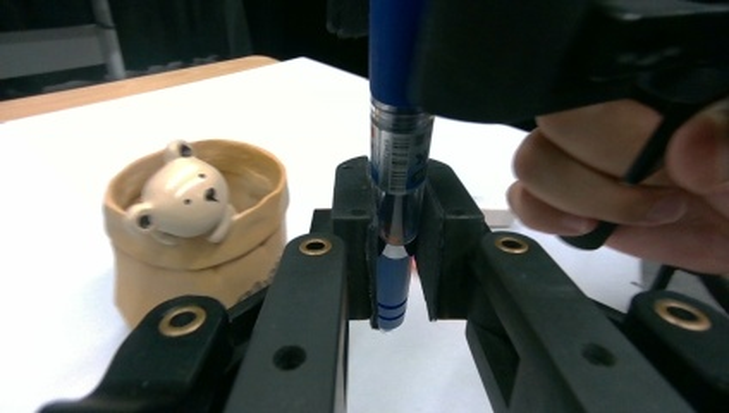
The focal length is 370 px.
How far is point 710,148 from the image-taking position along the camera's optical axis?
0.087m

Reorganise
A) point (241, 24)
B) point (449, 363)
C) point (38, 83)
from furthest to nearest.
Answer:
point (38, 83) > point (241, 24) > point (449, 363)

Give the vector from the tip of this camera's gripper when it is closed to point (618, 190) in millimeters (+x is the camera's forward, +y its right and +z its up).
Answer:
(5, 71, 12)

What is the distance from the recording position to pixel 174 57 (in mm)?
2226

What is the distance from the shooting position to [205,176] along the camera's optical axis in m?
0.126

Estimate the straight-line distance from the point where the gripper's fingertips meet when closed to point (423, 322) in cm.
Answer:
12.1

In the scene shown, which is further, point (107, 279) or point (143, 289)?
point (107, 279)

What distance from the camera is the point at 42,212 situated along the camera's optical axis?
0.241m

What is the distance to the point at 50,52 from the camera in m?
1.418

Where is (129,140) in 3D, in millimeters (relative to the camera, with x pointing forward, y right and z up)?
(327, -206, 58)

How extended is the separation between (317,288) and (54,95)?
511 millimetres

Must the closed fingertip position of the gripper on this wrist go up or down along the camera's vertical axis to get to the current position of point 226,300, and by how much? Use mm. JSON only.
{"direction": "down", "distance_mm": 34}

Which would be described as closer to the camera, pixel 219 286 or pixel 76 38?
pixel 219 286

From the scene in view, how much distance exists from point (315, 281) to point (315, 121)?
371 millimetres

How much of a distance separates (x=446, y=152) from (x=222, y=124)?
0.763 feet

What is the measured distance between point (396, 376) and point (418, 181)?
0.132 m

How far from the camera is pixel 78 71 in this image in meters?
1.821

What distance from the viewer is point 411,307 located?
22.2 centimetres

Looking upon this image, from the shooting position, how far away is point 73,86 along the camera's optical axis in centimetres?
183.1

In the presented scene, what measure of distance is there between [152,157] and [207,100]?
275 millimetres

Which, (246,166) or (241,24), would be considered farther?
(241,24)

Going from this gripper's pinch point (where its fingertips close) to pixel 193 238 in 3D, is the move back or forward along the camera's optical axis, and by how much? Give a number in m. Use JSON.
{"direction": "forward", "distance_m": 0.024}

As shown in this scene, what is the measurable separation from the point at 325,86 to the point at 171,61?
2.149m

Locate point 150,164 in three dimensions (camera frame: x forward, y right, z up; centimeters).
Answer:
(17.3, -9.9, 1.9)

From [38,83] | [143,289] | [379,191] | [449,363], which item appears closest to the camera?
[379,191]

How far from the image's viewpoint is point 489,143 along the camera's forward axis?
42.9cm

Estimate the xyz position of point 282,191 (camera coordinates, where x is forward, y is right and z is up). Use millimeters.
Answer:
(171, -36, 6)
